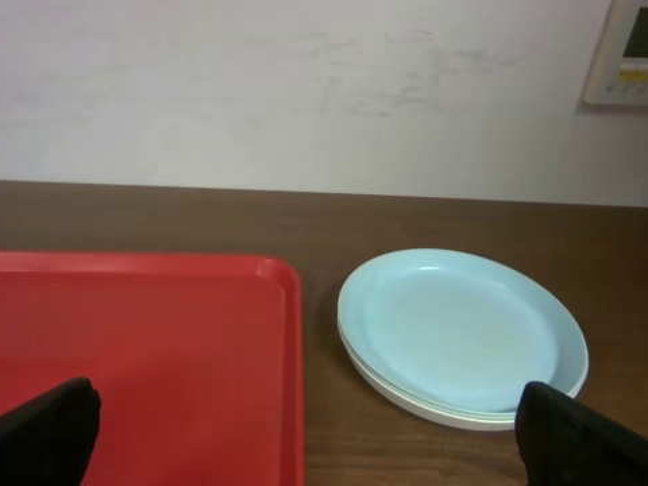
Camera view: the pale blue plate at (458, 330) left or right of the gripper?

right

Along the gripper's pointing direction, how far is the fingertip plane from the pale blue plate? I need it in inches. Digits only.

9.0

